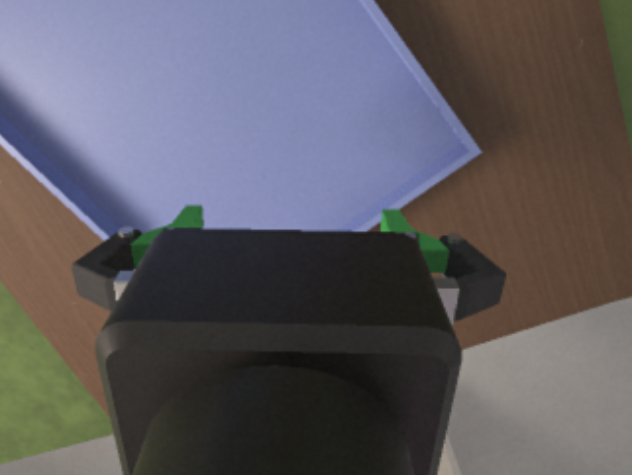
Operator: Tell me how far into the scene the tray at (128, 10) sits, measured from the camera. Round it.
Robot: 0.20 m.
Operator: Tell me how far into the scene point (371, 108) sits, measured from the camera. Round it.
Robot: 0.22 m.
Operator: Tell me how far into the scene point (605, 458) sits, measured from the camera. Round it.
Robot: 1.65 m.
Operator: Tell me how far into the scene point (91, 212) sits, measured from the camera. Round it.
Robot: 0.24 m.
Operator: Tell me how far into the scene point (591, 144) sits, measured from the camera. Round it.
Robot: 0.23 m.
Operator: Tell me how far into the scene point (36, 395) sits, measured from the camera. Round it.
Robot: 0.32 m.
